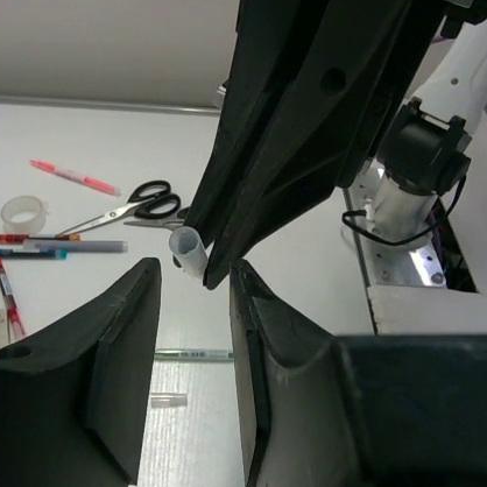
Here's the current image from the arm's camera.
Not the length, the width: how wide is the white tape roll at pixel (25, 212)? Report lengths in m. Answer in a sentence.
Width-wise, the white tape roll at pixel (25, 212) comes in at 0.054 m.
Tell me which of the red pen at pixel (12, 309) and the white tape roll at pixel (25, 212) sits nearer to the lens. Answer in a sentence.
Looking at the red pen at pixel (12, 309) and the white tape roll at pixel (25, 212), the camera sits closer to the red pen.
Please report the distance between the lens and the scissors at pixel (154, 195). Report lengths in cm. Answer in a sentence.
From the viewpoint of this photo, the scissors at pixel (154, 195) is 59.1 cm away.
